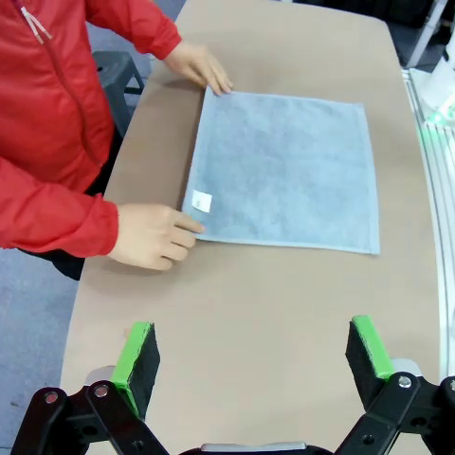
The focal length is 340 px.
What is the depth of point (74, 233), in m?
0.391
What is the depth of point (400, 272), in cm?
54.2
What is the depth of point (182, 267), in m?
0.527
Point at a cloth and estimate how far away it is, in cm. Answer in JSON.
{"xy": [283, 170], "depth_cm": 60.9}
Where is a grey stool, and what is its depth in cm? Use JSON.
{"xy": [117, 70], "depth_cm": 133.8}
